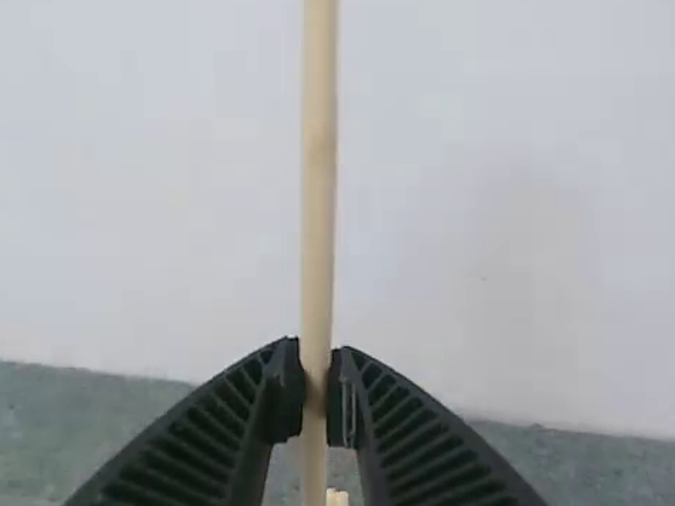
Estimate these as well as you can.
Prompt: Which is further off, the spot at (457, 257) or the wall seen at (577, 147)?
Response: The spot at (457, 257)

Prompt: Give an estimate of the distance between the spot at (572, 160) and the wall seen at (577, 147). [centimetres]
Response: 0.8 centimeters

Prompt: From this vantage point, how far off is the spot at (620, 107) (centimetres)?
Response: 33.4 centimeters

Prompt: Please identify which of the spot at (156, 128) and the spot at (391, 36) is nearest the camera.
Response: The spot at (391, 36)

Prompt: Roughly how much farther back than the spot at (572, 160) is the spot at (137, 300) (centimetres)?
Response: 10.7 centimeters

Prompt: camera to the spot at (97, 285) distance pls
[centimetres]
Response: 45.9 centimeters

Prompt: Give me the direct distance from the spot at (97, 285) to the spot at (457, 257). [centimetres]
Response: 25.0 centimeters

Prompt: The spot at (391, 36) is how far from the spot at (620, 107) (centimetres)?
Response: 12.7 centimeters

